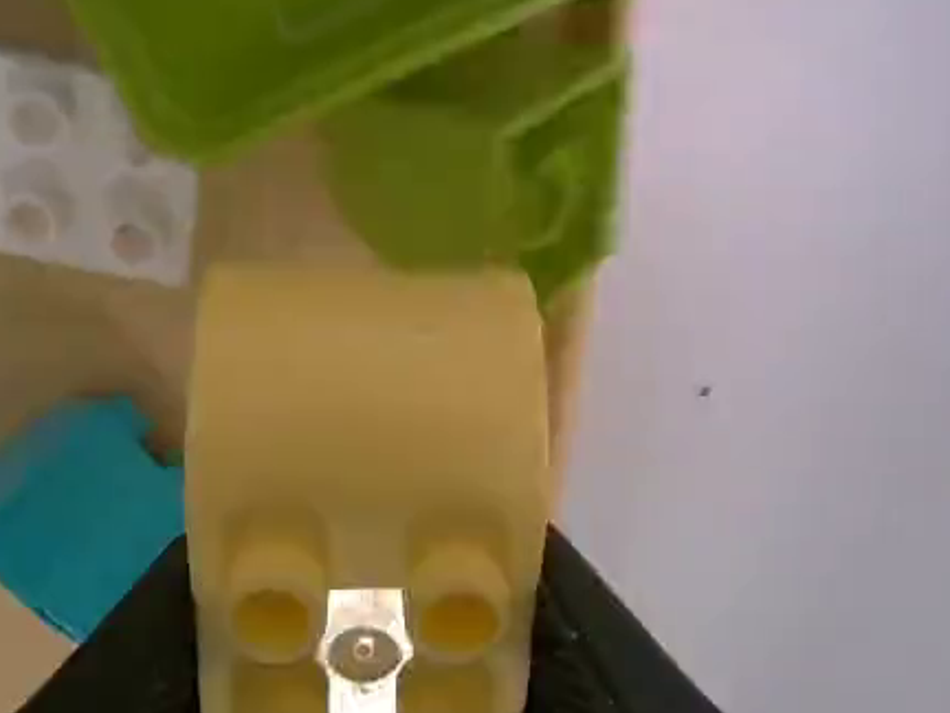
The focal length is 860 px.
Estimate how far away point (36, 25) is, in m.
0.135
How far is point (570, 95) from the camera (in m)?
0.124
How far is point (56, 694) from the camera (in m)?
0.061
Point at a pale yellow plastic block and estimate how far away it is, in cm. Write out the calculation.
Position in the image: (370, 480)
Edges: (188, 525), (544, 525)
Apparent span = 544 − 188 = 356 px
Real span ≈ 3.1 cm
Distance = focal length × real span ÷ apparent span = 860 × 3.1 ÷ 356 = 7.5 cm
